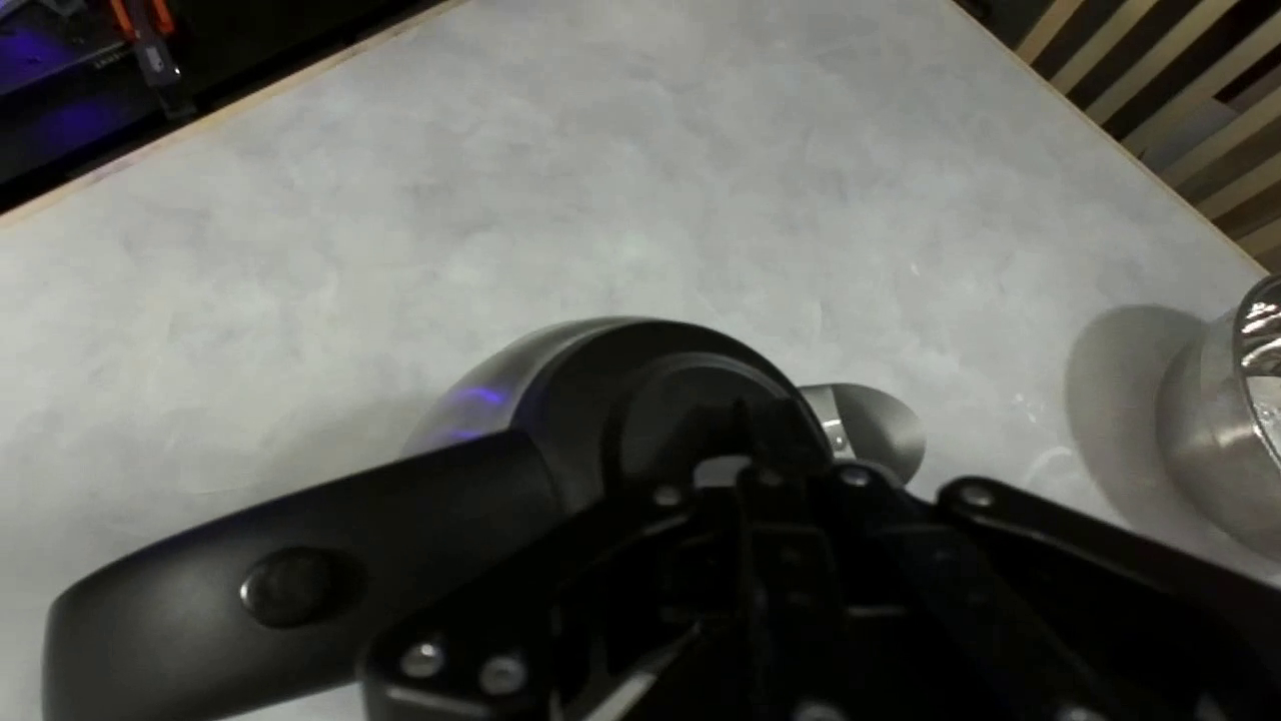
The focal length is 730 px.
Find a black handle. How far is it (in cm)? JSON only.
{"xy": [330, 561], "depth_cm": 14.2}
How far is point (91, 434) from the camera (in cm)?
35.0
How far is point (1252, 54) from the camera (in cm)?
82.4
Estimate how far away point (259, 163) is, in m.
0.42
